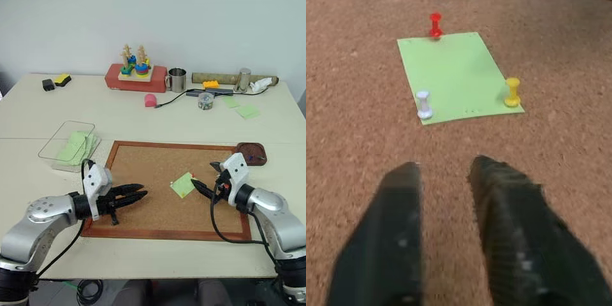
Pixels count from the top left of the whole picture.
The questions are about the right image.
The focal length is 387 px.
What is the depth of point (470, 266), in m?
0.133
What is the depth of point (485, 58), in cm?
21.6
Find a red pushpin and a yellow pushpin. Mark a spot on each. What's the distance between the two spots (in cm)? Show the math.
Red pushpin: pixel (436, 24), depth ≈ 22.4 cm
Yellow pushpin: pixel (514, 90), depth ≈ 18.6 cm
Gap in the image plane ≈ 5.6 cm
Depth gap = 22.4 - 18.6 = 3.8 cm
Distance = √(gap in the image plane² + depth gap²) = √(5.6² + 3.8²) = 6.8 cm
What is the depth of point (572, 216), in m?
0.149
